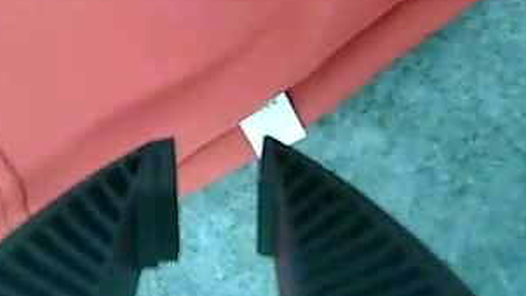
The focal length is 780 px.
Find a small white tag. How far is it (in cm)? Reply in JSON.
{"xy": [277, 121], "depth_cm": 22.0}
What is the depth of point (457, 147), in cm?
22.5
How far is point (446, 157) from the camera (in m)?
0.226
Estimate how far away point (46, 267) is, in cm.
9.9
